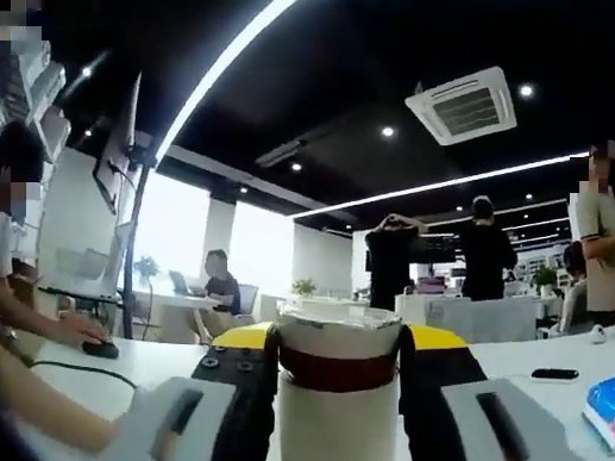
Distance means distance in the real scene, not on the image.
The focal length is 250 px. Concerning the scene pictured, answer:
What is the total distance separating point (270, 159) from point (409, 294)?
137.34 inches

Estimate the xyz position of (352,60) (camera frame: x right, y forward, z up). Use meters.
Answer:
(0.382, 1.920, 1.576)

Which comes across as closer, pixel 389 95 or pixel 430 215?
pixel 389 95

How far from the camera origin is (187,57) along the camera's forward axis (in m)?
1.863

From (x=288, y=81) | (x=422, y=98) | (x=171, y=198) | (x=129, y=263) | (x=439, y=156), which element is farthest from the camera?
(x=171, y=198)

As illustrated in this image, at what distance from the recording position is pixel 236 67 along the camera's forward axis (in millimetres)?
2096

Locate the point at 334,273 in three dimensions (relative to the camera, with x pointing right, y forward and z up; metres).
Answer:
(0.661, 6.108, -1.055)

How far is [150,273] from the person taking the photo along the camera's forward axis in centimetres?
258.7

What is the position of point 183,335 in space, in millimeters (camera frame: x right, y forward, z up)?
(-1230, 2100, -1030)

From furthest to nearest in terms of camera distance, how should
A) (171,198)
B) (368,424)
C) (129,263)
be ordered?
(171,198) > (129,263) > (368,424)

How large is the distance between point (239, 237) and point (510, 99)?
4761 mm

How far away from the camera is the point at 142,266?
8.356 ft

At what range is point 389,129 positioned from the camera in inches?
111.26

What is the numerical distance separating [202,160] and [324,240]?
3.491 metres

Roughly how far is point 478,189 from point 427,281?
8.500ft

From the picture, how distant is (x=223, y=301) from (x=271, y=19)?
2.313 metres

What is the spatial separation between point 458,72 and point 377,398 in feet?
8.818

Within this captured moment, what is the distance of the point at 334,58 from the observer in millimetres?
1939

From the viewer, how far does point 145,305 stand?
241.5cm

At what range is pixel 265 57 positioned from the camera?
6.491 ft

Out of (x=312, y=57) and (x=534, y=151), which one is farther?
(x=534, y=151)

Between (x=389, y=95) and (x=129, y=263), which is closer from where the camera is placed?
(x=129, y=263)

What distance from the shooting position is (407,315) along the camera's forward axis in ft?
2.173
